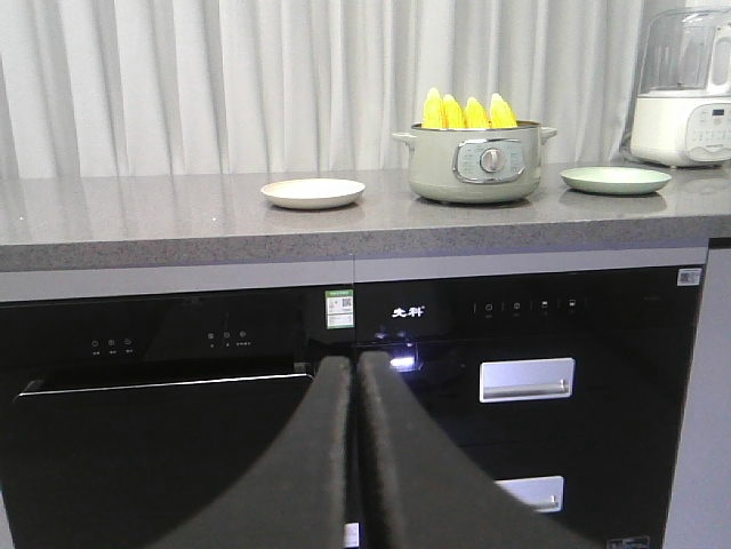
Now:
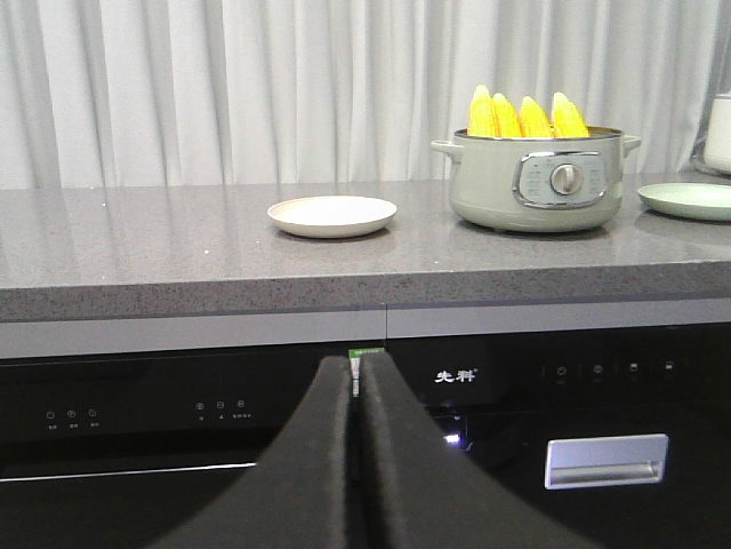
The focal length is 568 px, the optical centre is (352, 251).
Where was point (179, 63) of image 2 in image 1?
[183, 69]
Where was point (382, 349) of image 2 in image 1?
[351, 291]
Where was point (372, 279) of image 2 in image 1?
[342, 235]
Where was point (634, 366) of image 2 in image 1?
[545, 303]
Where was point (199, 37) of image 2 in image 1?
[200, 47]
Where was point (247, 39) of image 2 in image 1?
[241, 49]
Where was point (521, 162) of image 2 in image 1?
[458, 148]
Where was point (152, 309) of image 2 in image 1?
[174, 259]
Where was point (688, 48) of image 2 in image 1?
[615, 56]
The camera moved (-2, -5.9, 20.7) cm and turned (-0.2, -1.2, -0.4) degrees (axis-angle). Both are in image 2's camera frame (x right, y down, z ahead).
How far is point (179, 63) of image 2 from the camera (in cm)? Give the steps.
Match in image 1: (183, 69)
Lens distortion: small
Corrected for the turn = (183, 69) rotated by (0.2, 1.2, 0.4) degrees = (197, 67)
Disparity in x = 197 - 179 = 18 px
Pixels from centre = 197 - 352 = -155 px
Depth = (focal length · move right - pixels from centre · move ahead) / disparity = (568 · (-2) - (-155) · 20.7) / 18 = (-1136 - (-3208.5)) / 18 = 2072.5 / 18 = 115.1 cm
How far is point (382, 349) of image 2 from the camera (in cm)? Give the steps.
Match in image 1: (351, 291)
Lens distortion: small
Corrected for the turn = (351, 291) rotated by (0.2, 1.2, 0.4) degrees = (363, 289)
Disparity in y = 289 - 349 = -60 px
Pixels from centre = 289 - 251 = 38 px
Depth = (focal length · move down - pixels from centre · move ahead) / disparity = (568 · (-5.9) - 38 · 20.7) / (-60) = (-3351.2 - 786.6) / (-60) = -4137.8 / (-60) = 69.0 cm
